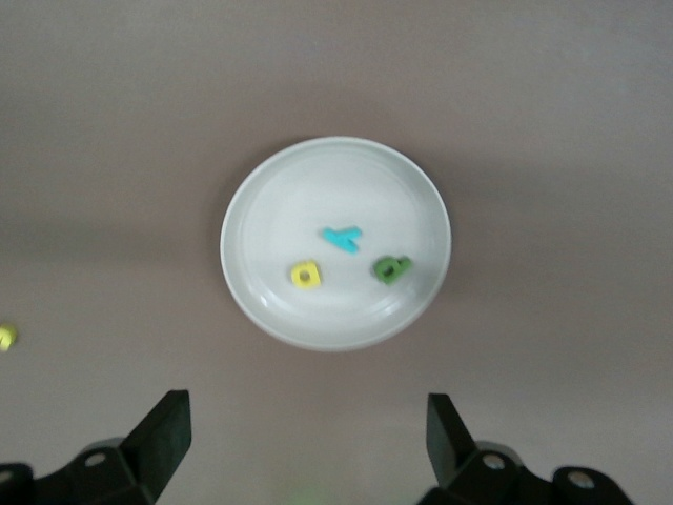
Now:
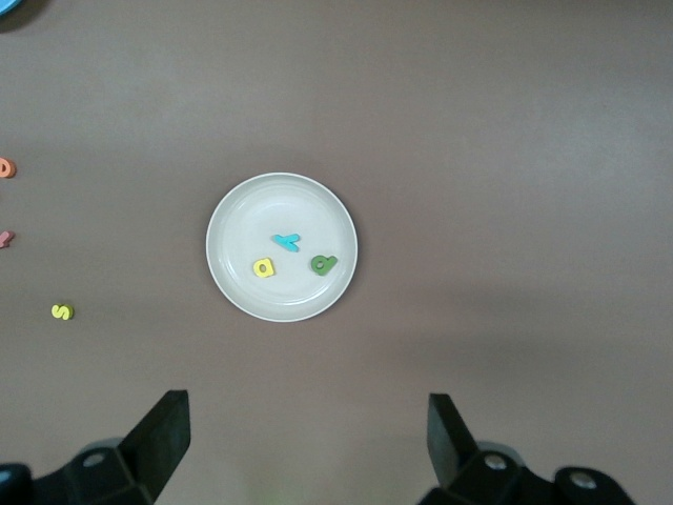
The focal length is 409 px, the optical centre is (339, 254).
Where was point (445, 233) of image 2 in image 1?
[566, 222]
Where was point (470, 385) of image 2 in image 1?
[558, 402]
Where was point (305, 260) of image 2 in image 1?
[367, 264]
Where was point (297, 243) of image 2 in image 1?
[355, 239]
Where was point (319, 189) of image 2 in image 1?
[399, 162]
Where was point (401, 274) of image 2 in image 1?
[497, 277]
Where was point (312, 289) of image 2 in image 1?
[375, 305]
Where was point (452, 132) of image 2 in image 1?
[610, 68]
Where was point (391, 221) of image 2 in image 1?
[495, 206]
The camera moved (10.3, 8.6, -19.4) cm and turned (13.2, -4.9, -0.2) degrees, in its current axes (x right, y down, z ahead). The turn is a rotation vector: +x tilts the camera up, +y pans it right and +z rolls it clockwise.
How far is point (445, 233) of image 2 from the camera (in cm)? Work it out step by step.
Same point in image 1: (566, 222)
Lens distortion: small
Corrected for the turn = (566, 222) rotated by (-13.2, 4.9, 0.2) degrees = (617, 319)
Parallax in x = 617 - 445 = 172 px
Pixels from centre = 617 - 339 = 278 px
Depth = (focal length · move right - pixels from centre · move ahead) / parallax = (409 · 10.3 - 278 · (-19.4)) / 172 = (4212.7 - (-5393.2)) / 172 = 9605.9 / 172 = 55.8 cm
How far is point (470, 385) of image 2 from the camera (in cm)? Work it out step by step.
Same point in image 1: (558, 402)
Lens distortion: small
Corrected for the turn = (558, 402) rotated by (-13.2, 4.9, 0.2) degrees = (637, 534)
Parallax in x = 637 - 470 = 167 px
Pixels from centre = 637 - 339 = 298 px
Depth = (focal length · move right - pixels from centre · move ahead) / parallax = (409 · 10.3 - 298 · (-19.4)) / 167 = (4212.7 - (-5781.2)) / 167 = 9993.9 / 167 = 59.8 cm
